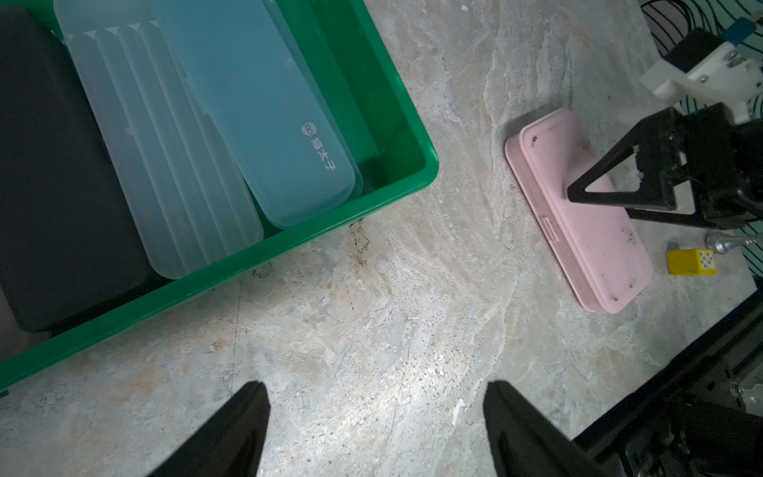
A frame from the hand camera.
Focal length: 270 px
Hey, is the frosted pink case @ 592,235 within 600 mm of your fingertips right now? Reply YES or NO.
YES.
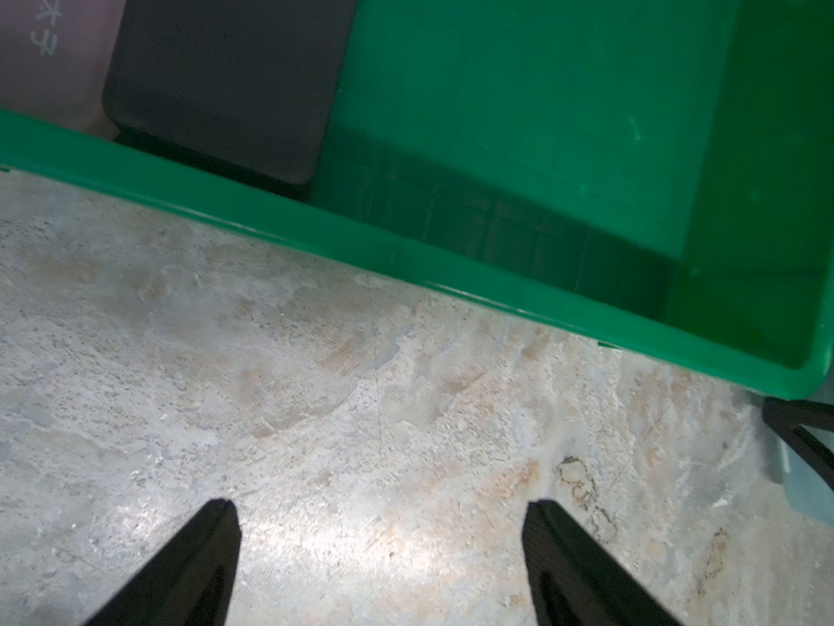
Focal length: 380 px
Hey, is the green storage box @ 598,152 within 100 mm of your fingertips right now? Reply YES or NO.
NO.
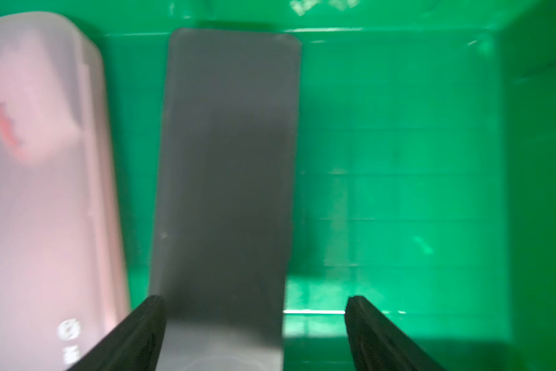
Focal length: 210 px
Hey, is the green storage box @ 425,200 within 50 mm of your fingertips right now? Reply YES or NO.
NO.
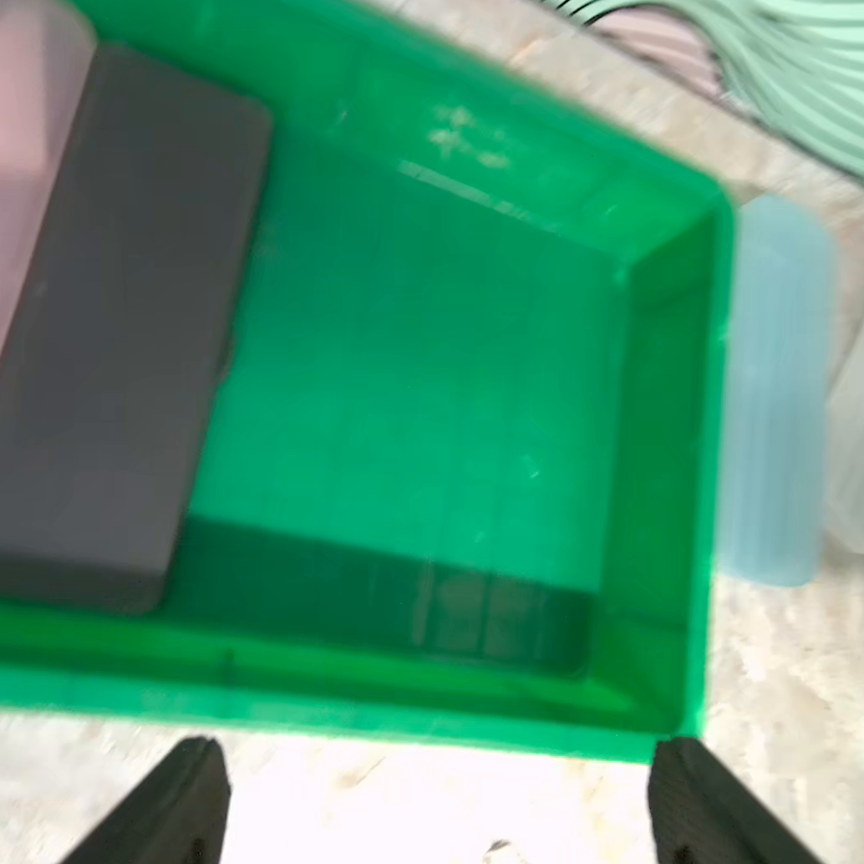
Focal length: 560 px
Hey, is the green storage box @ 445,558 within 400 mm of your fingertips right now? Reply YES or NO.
YES.
